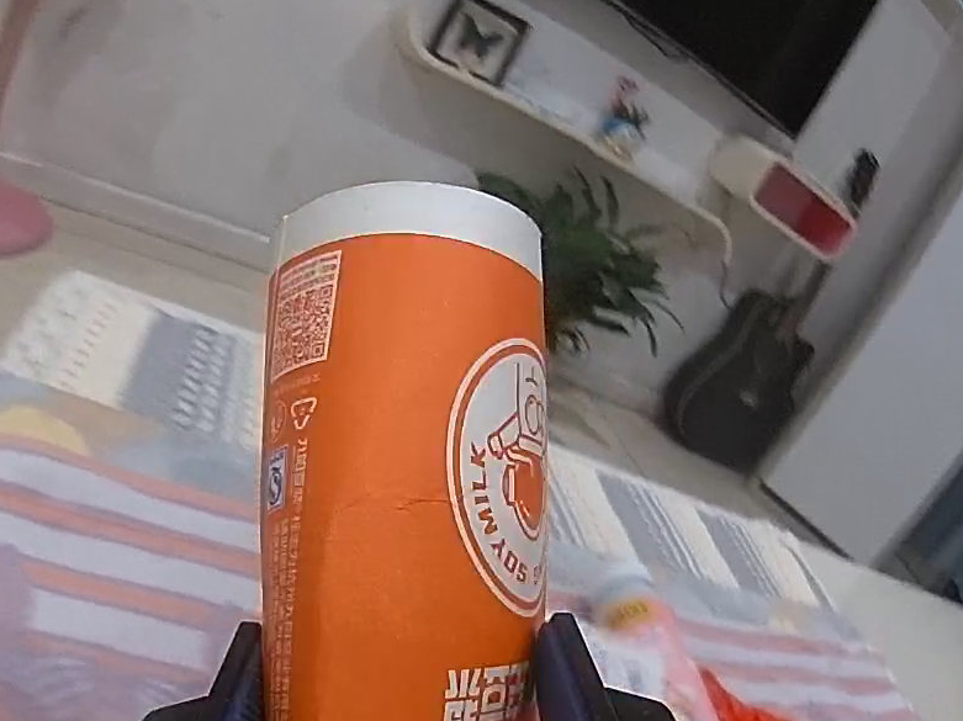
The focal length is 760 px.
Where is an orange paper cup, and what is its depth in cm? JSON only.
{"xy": [407, 380], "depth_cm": 10.5}
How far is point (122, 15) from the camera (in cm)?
129.4
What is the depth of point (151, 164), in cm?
150.2
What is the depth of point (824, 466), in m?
1.961
